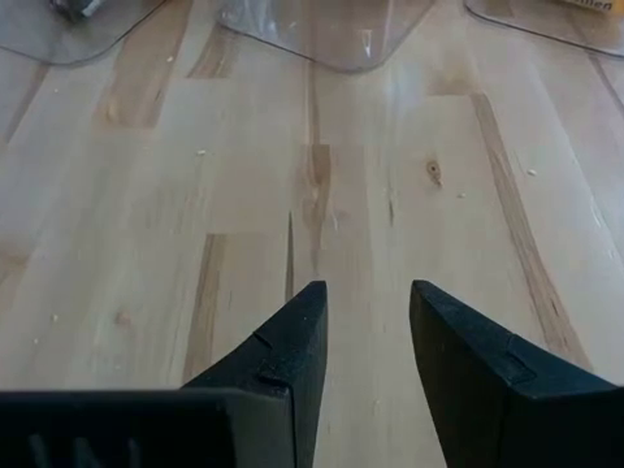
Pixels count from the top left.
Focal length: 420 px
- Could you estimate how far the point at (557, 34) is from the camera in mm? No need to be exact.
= 321
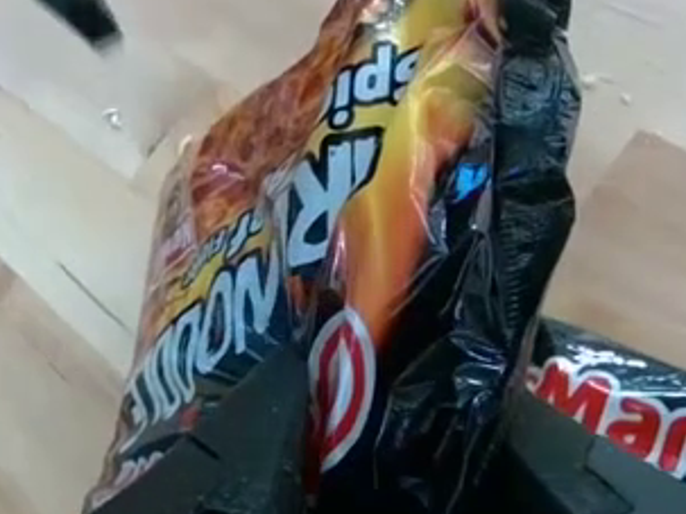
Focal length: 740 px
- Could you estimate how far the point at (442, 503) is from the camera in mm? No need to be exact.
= 80
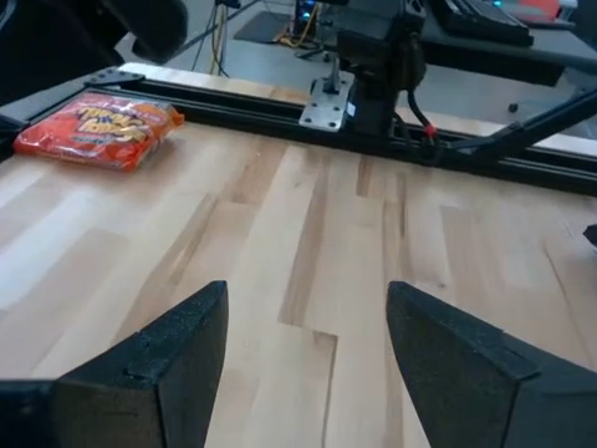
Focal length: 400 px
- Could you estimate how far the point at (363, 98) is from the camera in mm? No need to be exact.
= 478
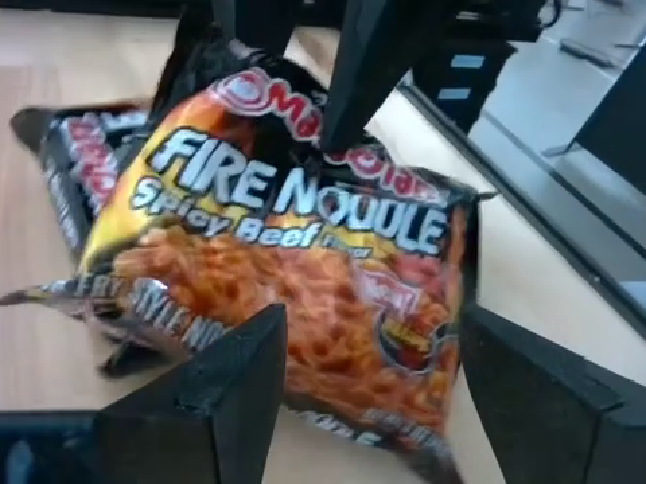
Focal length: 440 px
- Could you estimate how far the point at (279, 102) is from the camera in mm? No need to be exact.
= 149
